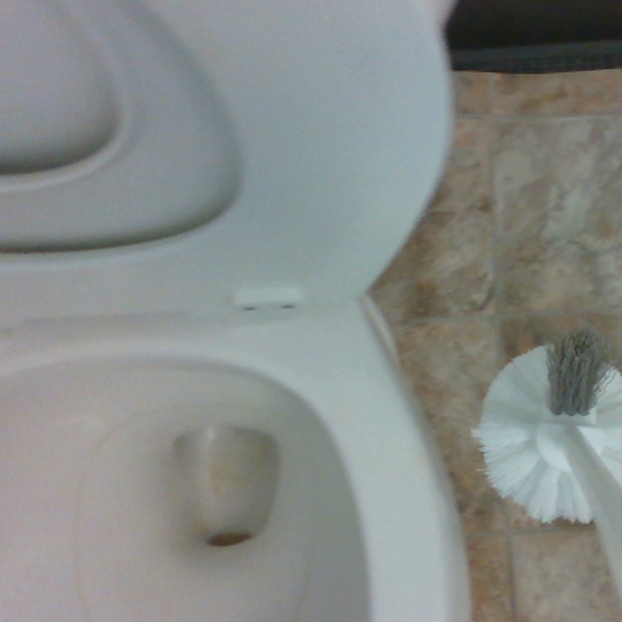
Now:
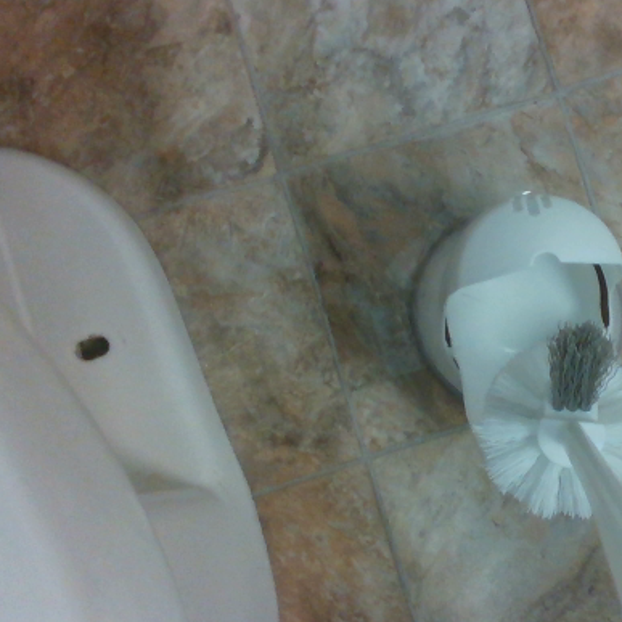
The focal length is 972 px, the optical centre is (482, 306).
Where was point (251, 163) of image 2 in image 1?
[479, 303]
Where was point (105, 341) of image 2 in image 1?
hidden
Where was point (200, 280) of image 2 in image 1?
[427, 375]
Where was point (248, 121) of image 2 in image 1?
[484, 274]
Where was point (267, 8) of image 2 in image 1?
[516, 199]
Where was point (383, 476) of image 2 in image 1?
[523, 546]
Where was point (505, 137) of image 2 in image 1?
out of view
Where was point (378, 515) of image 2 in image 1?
[514, 573]
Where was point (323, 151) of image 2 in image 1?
[531, 306]
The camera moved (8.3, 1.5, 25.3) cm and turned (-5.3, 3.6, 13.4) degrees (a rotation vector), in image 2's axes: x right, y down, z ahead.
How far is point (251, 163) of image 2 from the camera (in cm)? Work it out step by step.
In image 1: (479, 303)
Lens distortion: small
Without the rotation = (479, 303) rotated by (5.3, -3.6, -13.4) degrees = (407, 221)
Shift in x = 407 - 251 = 156 px
Pixels from centre = 407 - 482 = -75 px
Depth = (focal length * move right - pixels from centre * move ahead) / shift = (972 * 8.3 - (-75) * 25.3) / 156 = (8067.6 - (-1897.5)) / 156 = 9965.1 / 156 = 63.9 cm
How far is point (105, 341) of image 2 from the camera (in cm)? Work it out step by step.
In image 1: hidden, so can't triangulate
Depth ≈ 60.8 cm
